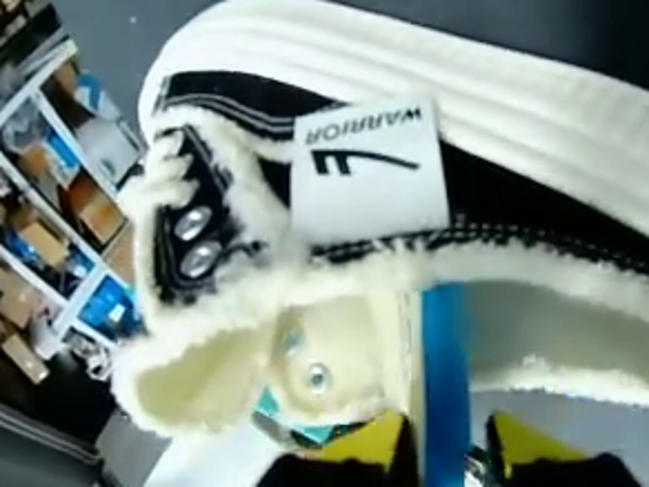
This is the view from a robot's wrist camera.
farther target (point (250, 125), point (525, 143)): point (250, 125)
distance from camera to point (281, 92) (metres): 0.131
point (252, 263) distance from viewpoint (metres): 0.101
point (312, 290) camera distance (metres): 0.096
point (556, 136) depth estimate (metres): 0.088
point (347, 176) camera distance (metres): 0.104
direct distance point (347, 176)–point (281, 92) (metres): 0.044
